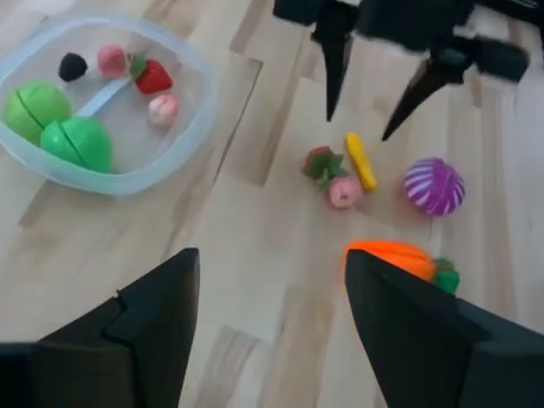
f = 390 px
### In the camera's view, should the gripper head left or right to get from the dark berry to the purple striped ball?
right

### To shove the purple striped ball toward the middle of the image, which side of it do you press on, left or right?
right

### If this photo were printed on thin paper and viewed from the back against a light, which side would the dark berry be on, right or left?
right

